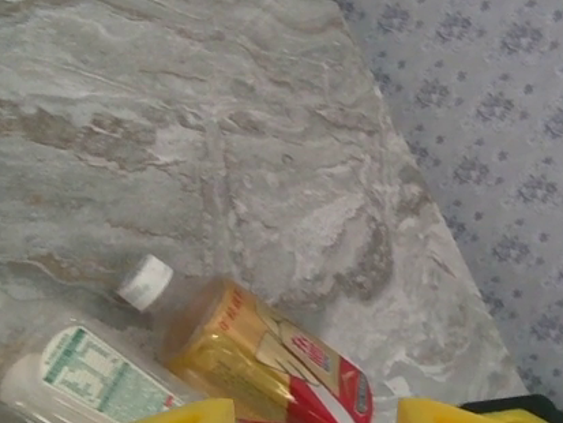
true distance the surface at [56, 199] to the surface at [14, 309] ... 10 cm
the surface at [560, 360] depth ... 67 cm
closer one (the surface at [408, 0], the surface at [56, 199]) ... The surface at [56, 199]
